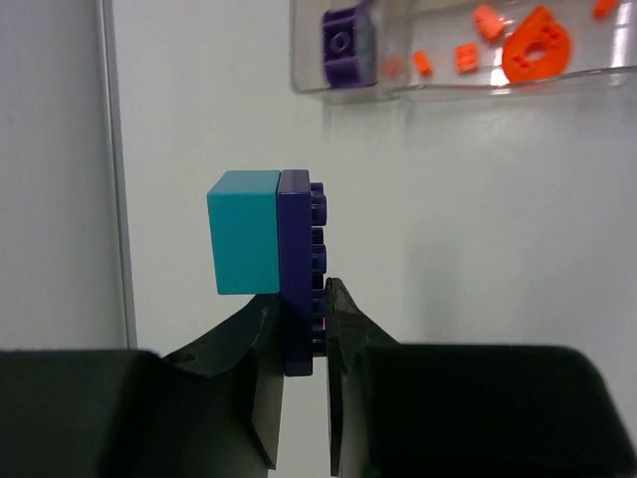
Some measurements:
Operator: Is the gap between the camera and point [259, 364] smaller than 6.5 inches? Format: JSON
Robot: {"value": true}
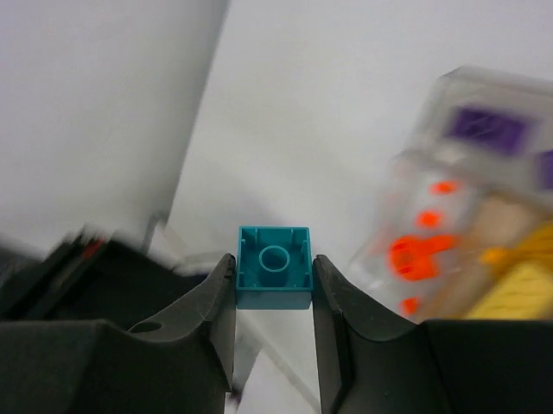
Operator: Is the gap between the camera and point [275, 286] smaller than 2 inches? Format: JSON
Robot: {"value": false}
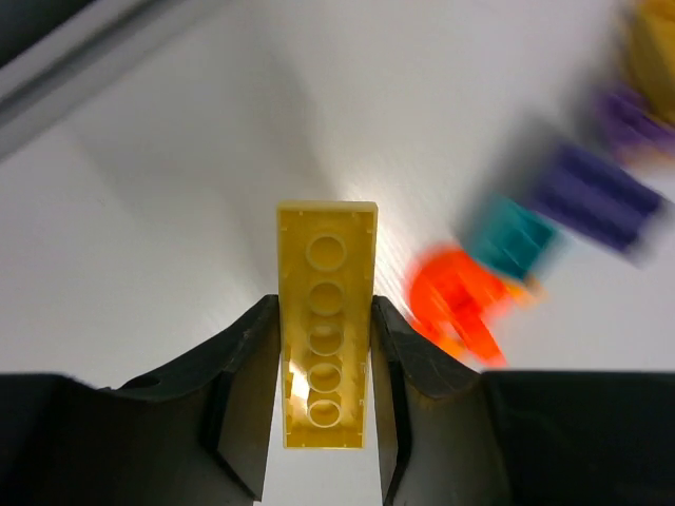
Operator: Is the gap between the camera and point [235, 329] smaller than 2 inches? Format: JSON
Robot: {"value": false}
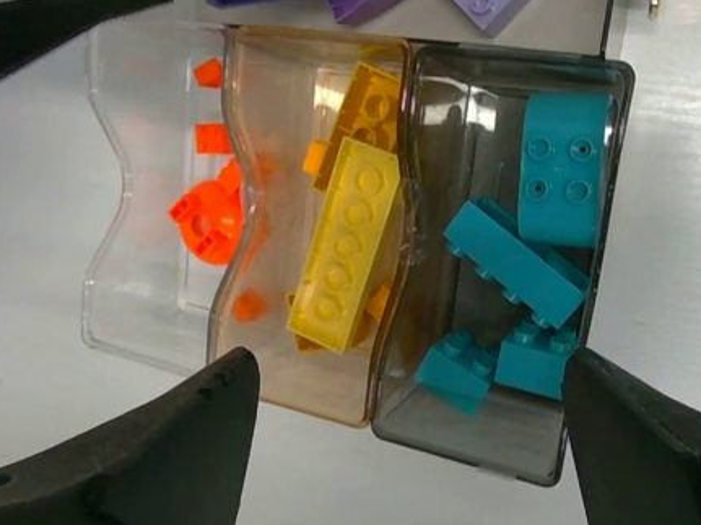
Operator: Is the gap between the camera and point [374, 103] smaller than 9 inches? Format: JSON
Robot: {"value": false}
